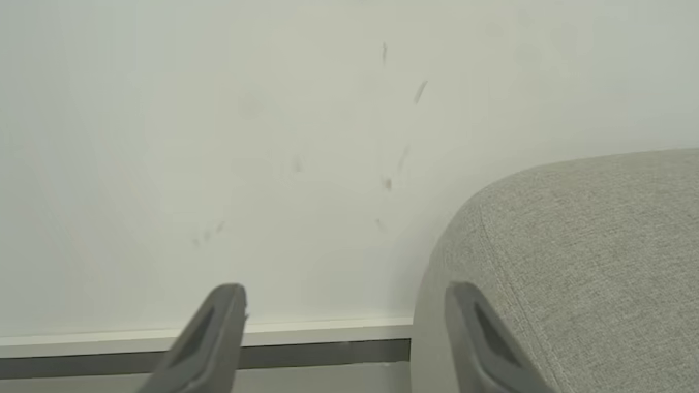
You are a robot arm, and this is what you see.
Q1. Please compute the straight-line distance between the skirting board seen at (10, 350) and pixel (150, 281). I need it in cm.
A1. About 21.5cm.

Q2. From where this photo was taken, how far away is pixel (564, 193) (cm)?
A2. It's about 30.4cm away.

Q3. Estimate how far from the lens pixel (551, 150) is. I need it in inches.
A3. That's 19.2in.

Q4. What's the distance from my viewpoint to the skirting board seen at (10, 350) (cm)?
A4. It's roughly 59.2cm from the lens.

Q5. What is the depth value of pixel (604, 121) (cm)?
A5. It's about 47.4cm away.

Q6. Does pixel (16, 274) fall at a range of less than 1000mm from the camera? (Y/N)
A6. Y

